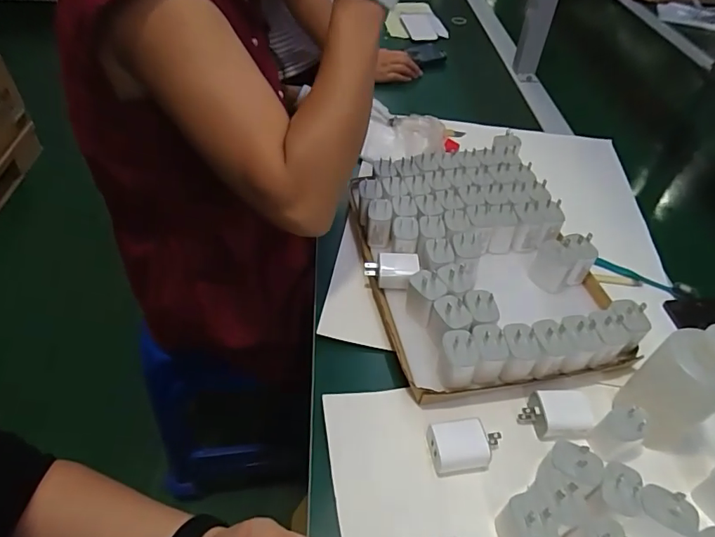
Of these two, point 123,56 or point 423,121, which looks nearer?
point 123,56

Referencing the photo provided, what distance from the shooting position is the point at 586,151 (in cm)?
79.1

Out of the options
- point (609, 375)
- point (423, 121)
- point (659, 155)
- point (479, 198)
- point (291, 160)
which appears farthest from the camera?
point (659, 155)

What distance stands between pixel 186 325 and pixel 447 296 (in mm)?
390

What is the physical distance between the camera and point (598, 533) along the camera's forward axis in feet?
1.173

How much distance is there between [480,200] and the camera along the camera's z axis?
60.0 centimetres

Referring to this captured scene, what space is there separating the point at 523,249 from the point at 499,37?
68.2 centimetres

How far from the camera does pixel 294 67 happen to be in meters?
0.995

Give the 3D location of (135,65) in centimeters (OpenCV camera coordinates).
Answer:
(-20.8, -19.0, 44.6)

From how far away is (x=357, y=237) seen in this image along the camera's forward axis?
61.4 cm

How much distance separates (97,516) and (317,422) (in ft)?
0.626

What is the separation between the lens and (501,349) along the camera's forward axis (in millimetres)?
448

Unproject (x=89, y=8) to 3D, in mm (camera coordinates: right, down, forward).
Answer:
(-239, -231, 425)

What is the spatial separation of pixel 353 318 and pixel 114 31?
363mm

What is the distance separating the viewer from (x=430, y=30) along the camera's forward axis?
1.094 meters

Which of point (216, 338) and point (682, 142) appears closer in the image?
point (216, 338)

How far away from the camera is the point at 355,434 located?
18.08 inches

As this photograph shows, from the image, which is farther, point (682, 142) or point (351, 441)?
point (682, 142)

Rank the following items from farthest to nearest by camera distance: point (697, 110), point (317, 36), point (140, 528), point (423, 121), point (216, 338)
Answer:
point (697, 110), point (317, 36), point (423, 121), point (216, 338), point (140, 528)

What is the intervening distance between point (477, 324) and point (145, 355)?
0.583m

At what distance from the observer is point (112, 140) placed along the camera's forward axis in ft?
1.693

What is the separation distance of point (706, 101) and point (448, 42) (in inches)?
23.03

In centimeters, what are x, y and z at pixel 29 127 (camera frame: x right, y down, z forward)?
(-119.5, -51.3, 173.5)
